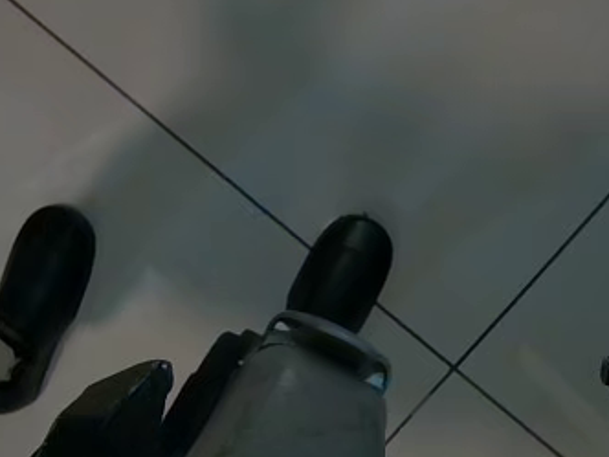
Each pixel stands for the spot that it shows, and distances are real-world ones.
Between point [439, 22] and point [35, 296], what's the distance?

Going straight from point [439, 22] to point [35, 296] covers 393 mm.

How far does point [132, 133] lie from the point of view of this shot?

The depth at point [132, 133] is 628 mm.

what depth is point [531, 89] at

The distance between the camera and point [531, 89] comes out to 598 mm.

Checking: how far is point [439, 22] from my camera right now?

The distance between the lens and point [439, 22] is 595 mm.

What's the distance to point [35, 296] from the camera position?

The estimated depth of point [35, 296] from the camera is 611 mm.

